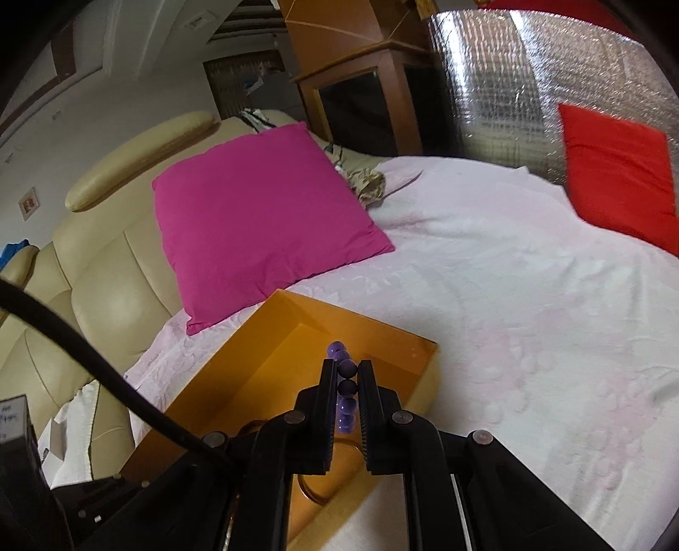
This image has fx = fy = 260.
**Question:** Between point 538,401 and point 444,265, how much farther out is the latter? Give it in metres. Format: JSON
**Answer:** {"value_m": 0.195}

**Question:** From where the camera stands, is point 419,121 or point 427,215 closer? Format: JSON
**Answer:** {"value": "point 427,215"}

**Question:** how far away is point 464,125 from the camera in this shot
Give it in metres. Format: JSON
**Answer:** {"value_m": 0.687}

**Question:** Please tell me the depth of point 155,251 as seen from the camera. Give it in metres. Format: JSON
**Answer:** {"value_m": 0.433}

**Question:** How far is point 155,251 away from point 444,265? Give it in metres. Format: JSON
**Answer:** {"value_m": 0.545}

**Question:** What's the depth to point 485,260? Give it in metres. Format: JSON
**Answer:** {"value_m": 0.350}

